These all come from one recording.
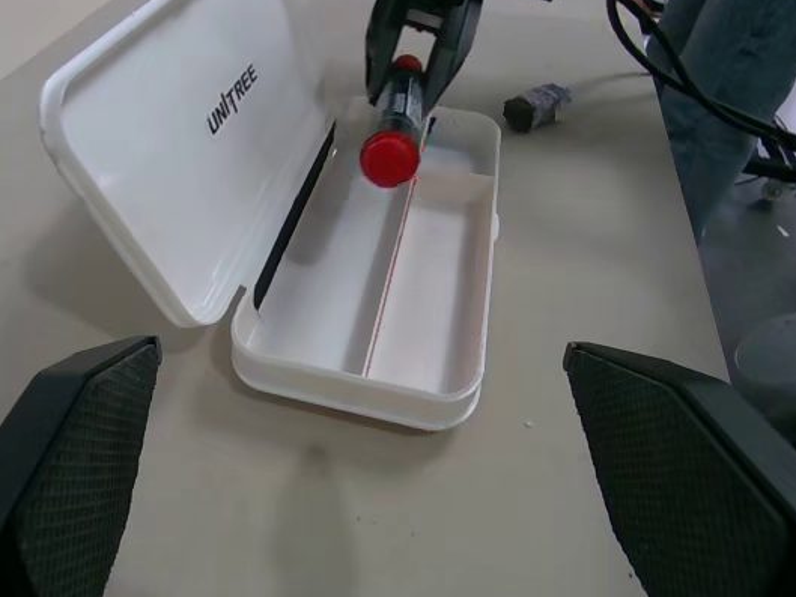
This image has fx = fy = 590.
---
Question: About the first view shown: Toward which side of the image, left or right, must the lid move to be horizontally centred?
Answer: Right.

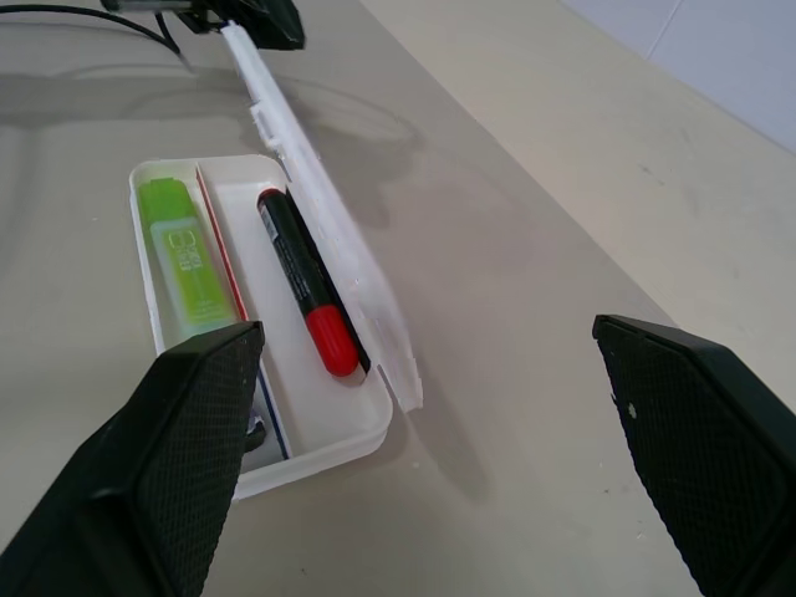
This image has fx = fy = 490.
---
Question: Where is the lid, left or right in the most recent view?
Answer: Left.

